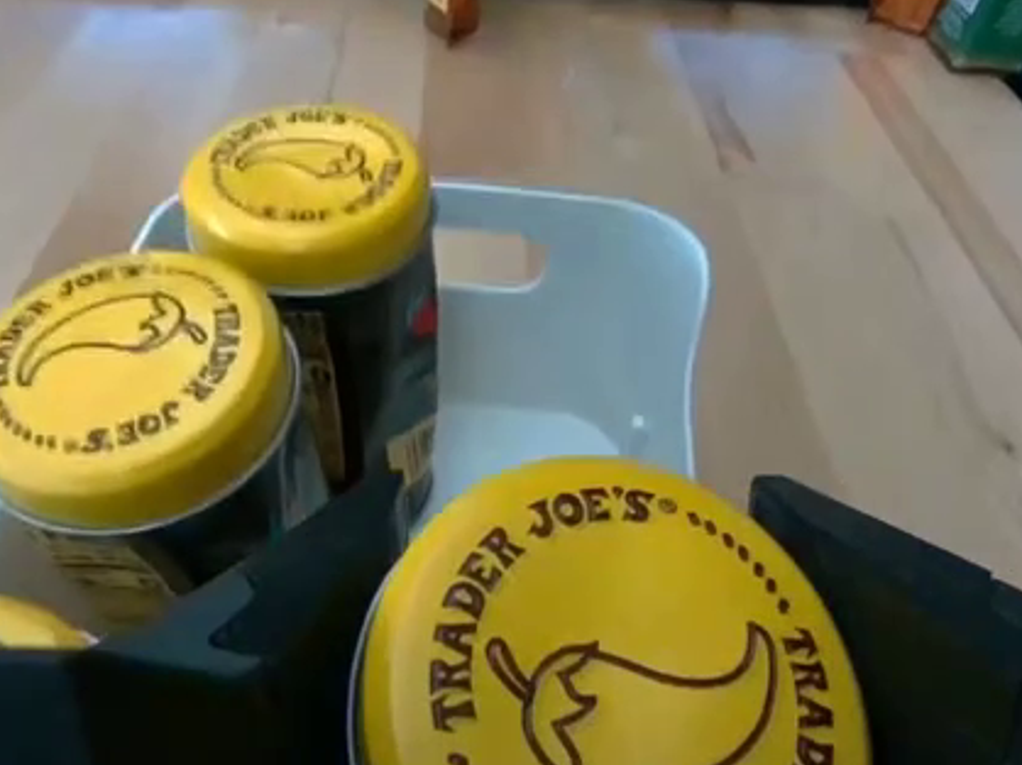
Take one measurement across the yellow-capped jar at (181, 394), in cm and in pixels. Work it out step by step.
Real span: about 4.6 cm
Edge pixels: (8, 507), (283, 328)
Span in the image = sqrt((283 - 8)^2 + (507 - 328)^2) = 328 px
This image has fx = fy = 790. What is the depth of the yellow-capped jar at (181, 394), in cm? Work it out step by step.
Depth = focal length * real span / span in the image = 790 * 4.6 / 328 = 11.1 cm
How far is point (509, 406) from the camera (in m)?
0.257
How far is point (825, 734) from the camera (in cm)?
6.9
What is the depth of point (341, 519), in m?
0.088
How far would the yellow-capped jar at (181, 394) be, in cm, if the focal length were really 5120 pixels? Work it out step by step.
Depth = focal length * real span / span in the image = 5120 * 4.6 / 328 = 71.8 cm
